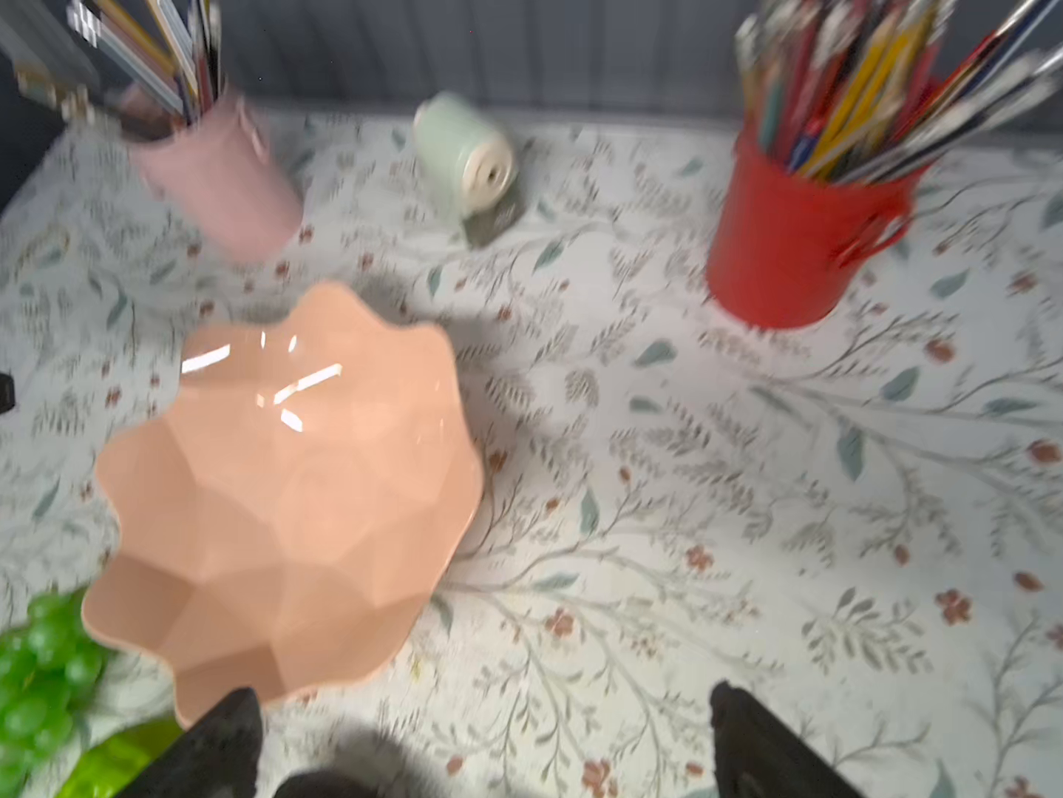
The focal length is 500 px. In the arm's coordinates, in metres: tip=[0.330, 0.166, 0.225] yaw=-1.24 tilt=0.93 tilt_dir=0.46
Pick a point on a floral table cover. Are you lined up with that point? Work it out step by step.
Floral table cover: pixel (894, 515)
Spot straight below the gripper: (552, 698)
Gap right in the image ≈ 0.202 m
Gap up in the image ≈ 0.087 m
Image right, in the arm's axes = (cos(yaw), sin(yaw)) = (cos(-1.24), sin(-1.24)) = (0.325, -0.946)
Image up, in the arm's axes = (-sin(yaw), cos(yaw)) = (0.946, 0.325)
Move = gap right × image right + gap up × image up = 0.202 × (0.325, -0.946) + 0.087 × (0.946, 0.325) = (0.148, -0.163) m
Target = tip + move = (0.330, 0.166) + (0.148, -0.163) = (0.478, 0.003) m
Distance to move = √(0.148² + (-0.163)²) = 0.220 m
Lined up (within 0.02 m)? 0.220 ≥ 0.02, so no
